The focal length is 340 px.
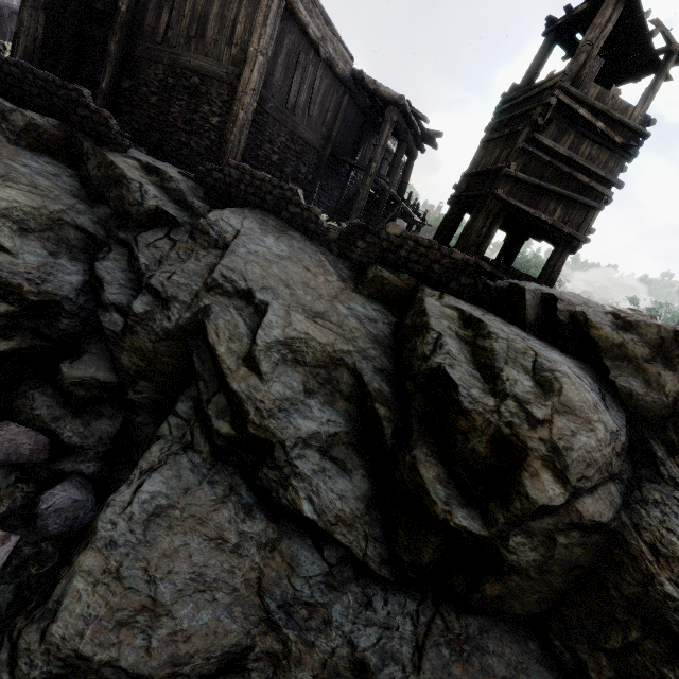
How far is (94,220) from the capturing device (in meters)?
6.70

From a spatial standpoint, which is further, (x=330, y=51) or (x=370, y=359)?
(x=330, y=51)

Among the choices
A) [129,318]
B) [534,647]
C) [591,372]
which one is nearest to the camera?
[534,647]

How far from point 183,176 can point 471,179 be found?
10.6 meters

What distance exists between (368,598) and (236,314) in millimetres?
4347

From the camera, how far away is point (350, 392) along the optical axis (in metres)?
5.33

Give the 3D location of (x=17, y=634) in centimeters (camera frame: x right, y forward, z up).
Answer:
(-304, 321, -279)

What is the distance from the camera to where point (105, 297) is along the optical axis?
590 centimetres

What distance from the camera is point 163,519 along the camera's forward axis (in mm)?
4047

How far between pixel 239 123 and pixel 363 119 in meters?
8.06

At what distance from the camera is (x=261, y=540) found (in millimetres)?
4301

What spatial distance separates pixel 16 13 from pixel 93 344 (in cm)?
2326

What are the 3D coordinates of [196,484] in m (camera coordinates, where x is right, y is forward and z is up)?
(-1.86, 4.43, -1.89)

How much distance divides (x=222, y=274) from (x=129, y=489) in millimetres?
3366

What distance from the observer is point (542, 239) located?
12.9 metres

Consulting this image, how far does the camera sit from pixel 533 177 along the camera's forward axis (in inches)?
419

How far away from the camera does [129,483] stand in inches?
171

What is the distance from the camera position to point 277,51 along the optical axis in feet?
31.2

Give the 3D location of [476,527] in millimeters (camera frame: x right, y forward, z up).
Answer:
(1519, 3754, -2082)

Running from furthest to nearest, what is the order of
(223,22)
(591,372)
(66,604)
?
(223,22) > (591,372) > (66,604)

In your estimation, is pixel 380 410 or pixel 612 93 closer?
pixel 380 410

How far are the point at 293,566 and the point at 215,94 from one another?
11195 mm

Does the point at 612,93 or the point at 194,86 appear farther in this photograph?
the point at 612,93
